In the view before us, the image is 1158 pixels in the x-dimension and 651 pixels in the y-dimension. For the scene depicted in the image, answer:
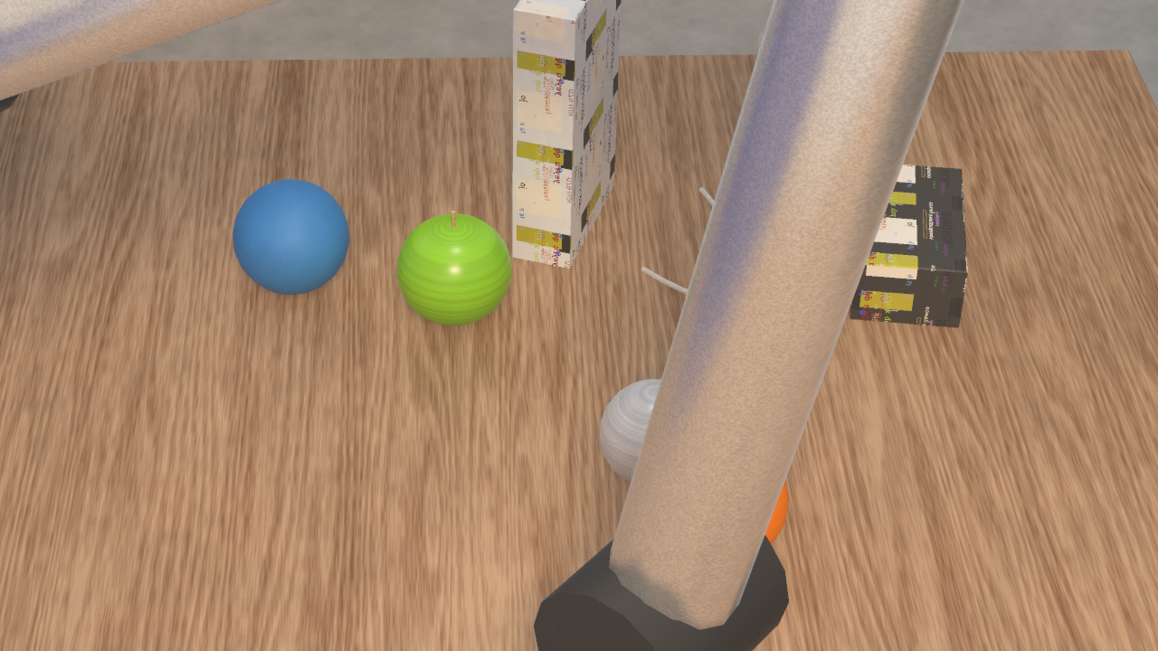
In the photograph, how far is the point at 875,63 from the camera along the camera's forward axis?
0.677 metres

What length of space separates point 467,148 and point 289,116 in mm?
122

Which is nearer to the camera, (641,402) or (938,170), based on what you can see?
(641,402)

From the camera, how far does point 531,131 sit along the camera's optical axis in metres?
1.249

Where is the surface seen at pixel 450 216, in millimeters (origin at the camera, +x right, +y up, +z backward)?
(-72, 62, -1240)

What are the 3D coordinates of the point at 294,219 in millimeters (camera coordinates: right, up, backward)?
(-160, 60, -1232)

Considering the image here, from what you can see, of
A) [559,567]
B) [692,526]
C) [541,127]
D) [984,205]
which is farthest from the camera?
[984,205]

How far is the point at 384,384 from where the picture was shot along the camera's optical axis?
1213 mm

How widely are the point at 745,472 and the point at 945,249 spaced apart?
1.559 feet

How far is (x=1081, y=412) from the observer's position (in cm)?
120.7

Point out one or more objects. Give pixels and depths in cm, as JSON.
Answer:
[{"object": "box", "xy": [563, 123], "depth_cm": 123.9}]

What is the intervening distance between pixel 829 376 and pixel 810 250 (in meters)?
0.500

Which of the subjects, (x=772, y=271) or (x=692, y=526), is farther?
(x=692, y=526)

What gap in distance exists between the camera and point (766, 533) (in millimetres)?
1081

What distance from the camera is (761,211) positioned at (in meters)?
0.730

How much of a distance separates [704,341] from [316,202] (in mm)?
506

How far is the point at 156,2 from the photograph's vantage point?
702 millimetres

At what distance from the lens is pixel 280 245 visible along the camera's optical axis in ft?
4.039
